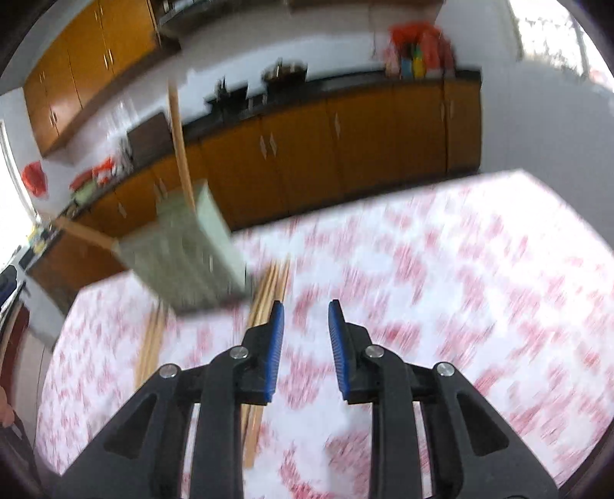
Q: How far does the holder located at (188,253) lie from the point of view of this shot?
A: Approximately 22.8 centimetres.
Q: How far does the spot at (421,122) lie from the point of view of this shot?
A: Approximately 121.2 centimetres.
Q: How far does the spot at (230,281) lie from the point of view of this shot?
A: Approximately 26.7 centimetres.
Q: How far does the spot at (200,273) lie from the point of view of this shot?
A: Approximately 25.0 centimetres.
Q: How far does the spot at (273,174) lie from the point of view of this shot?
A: Approximately 137.0 centimetres.
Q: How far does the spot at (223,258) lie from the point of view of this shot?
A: Approximately 24.5 centimetres.
